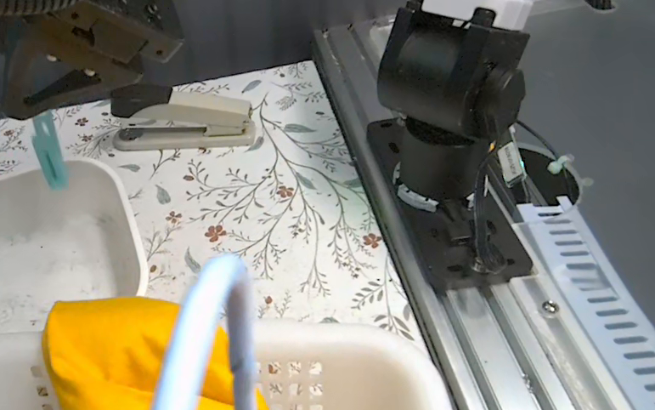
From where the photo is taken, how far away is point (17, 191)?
438 mm

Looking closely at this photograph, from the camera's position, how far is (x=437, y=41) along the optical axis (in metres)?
0.431

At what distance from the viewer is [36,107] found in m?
0.275

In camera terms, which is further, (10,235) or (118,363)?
(10,235)

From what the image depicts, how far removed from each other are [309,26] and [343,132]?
0.206 m

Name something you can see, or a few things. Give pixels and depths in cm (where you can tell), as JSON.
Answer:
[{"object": "stapler", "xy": [186, 122], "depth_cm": 57.9}, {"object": "teal clothespin", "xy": [52, 156]}, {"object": "light-blue wire hanger", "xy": [175, 376]}]

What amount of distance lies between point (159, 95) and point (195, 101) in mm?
38

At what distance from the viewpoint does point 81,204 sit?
0.466 metres

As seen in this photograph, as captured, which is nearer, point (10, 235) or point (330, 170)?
point (10, 235)

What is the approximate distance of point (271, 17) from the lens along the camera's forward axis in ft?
2.412

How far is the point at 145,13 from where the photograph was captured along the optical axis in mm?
243

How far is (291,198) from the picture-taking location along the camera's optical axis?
535 millimetres

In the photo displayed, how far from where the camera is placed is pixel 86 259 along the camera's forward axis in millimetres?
457

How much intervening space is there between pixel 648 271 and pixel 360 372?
268 millimetres

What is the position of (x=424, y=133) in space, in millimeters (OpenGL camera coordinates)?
(65, 49, -484)

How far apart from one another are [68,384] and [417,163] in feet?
1.051

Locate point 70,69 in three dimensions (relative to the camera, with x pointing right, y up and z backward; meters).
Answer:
(-0.128, 0.066, -0.271)

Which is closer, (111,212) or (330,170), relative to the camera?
(111,212)
